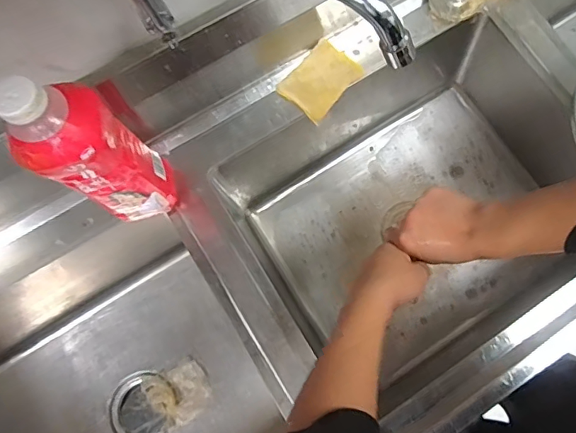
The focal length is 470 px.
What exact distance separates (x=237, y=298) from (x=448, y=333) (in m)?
0.41

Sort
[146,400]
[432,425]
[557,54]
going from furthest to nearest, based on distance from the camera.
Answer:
[146,400]
[557,54]
[432,425]

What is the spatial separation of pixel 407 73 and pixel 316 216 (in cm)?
32.4

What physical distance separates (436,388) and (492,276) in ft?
0.99

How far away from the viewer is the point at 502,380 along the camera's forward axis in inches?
21.73

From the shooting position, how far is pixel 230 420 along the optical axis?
824mm

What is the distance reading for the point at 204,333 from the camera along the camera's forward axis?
86.7 centimetres

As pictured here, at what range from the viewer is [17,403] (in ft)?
2.87

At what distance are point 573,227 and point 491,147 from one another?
530mm

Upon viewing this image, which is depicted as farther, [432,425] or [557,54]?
[557,54]

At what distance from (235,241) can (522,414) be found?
0.44 metres

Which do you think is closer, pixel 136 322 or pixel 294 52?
pixel 294 52

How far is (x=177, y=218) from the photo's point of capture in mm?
674

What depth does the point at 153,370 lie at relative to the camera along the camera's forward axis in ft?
2.85

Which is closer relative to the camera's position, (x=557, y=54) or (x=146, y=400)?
(x=557, y=54)

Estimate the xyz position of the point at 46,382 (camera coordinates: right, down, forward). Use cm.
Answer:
(-39.5, 27.7, 87.6)

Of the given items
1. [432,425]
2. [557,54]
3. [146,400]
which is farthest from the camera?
[146,400]

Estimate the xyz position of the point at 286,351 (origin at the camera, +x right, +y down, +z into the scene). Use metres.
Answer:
(0.003, 0.171, 0.608)

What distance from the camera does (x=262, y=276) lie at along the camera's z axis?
63.0 centimetres

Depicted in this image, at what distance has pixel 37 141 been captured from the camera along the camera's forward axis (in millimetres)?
463

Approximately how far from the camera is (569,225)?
0.37 meters

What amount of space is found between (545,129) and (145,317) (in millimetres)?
762

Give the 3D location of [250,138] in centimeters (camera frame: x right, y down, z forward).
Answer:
(-4.8, -11.3, 68.9)
